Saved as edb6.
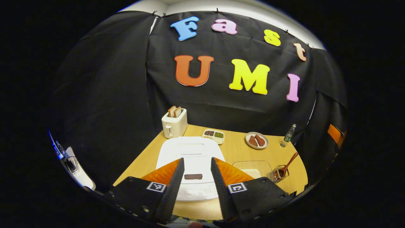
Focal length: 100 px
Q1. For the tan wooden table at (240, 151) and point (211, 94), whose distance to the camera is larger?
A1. Point (211, 94) is deeper.

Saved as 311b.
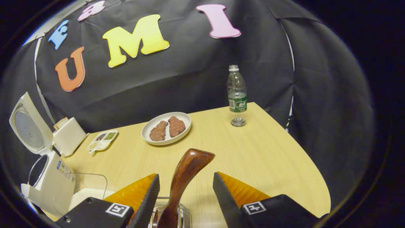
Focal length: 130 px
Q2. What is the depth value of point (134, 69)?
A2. Roughly 54.8 centimetres.

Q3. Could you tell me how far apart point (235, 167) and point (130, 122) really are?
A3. Straight line: 62.2 centimetres.

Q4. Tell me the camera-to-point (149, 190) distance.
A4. Approximately 9.3 centimetres.

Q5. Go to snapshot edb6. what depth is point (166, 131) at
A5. Roughly 60.3 centimetres.

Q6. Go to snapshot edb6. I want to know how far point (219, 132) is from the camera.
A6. About 71.1 centimetres.

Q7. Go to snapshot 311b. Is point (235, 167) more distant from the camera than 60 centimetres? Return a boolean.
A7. False

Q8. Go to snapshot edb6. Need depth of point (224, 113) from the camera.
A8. Close to 80.3 centimetres.

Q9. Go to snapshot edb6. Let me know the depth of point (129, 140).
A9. Maybe 67.7 centimetres.

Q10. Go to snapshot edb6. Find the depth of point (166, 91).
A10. Somewhere near 79.4 centimetres.

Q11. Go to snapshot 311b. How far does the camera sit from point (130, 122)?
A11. Its depth is about 64.2 centimetres.

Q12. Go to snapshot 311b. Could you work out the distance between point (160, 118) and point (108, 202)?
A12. I get 50.0 centimetres.

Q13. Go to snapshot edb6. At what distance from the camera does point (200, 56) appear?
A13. That's 66.9 centimetres.

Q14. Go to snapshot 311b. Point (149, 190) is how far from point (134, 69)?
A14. approx 64.3 centimetres

